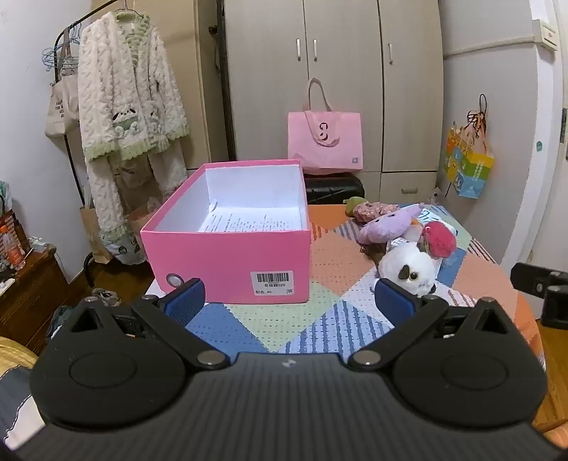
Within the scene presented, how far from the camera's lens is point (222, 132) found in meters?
1.418

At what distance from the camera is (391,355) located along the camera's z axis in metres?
0.056

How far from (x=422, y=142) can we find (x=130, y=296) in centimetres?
175.9

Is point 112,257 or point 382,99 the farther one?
point 112,257

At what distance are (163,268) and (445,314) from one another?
1.042 ft

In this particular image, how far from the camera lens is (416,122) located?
1.150 m

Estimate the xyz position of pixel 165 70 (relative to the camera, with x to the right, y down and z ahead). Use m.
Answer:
(-0.557, -0.678, 0.980)

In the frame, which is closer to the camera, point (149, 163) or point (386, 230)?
point (386, 230)

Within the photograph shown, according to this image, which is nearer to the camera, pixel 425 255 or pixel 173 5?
pixel 425 255

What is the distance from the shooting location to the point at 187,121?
1241 millimetres

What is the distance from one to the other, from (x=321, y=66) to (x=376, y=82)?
0.271 m

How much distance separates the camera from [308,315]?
31.4 cm

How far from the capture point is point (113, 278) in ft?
4.426

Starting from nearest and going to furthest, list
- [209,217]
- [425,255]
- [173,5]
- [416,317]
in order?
[416,317] → [425,255] → [209,217] → [173,5]

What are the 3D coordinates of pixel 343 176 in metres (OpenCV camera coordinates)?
(0.250, -0.188, 1.153)

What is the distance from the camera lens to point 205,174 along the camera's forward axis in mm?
542

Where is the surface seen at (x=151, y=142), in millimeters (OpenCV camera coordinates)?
(-570, -319, 975)

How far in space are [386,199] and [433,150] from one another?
38.1 centimetres

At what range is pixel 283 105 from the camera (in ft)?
3.656

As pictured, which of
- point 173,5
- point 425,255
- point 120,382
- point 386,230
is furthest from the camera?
point 173,5

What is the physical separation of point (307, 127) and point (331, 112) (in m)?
0.127

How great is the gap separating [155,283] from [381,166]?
1173 millimetres

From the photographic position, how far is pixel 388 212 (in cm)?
46.0
